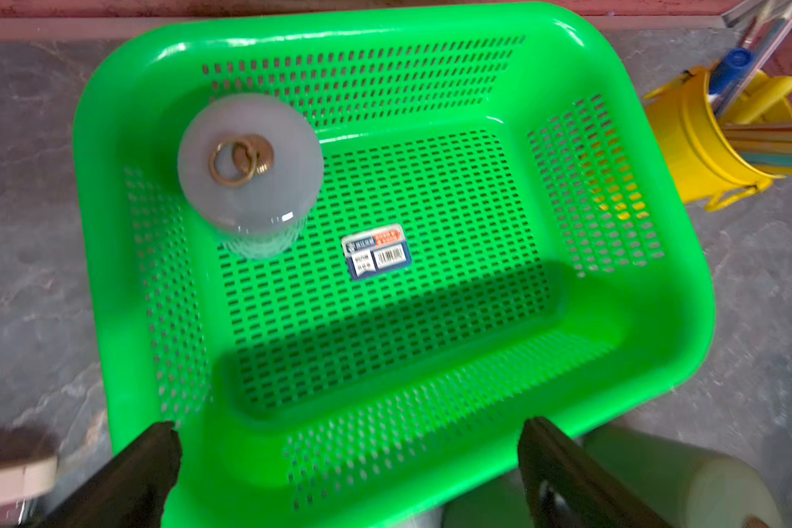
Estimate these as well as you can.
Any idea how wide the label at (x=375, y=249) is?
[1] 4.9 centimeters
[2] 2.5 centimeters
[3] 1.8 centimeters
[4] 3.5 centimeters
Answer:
[4] 3.5 centimeters
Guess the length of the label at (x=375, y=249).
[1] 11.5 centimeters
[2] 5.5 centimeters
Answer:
[2] 5.5 centimeters
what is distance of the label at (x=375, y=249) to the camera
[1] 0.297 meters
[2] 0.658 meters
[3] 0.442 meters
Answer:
[1] 0.297 meters
